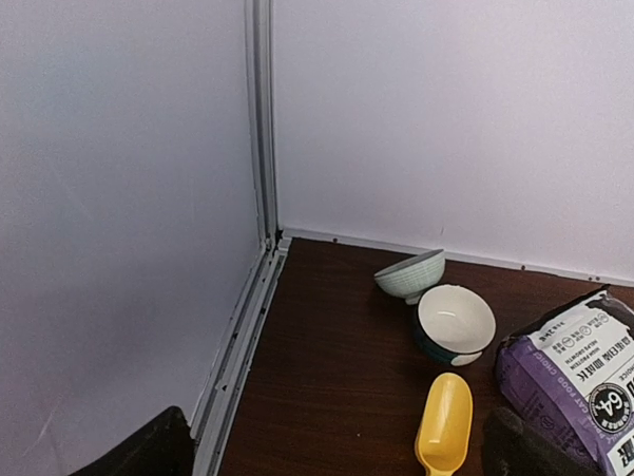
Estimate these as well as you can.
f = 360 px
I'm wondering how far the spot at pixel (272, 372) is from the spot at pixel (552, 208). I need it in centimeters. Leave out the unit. 53.2
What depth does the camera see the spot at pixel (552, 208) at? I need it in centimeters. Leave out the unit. 53.0
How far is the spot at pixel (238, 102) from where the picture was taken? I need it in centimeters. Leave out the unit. 44.7
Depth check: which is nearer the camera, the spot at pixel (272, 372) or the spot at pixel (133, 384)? spot at pixel (133, 384)
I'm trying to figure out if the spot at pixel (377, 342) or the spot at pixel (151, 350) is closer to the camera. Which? spot at pixel (151, 350)
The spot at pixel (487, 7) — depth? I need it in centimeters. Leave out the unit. 36.7
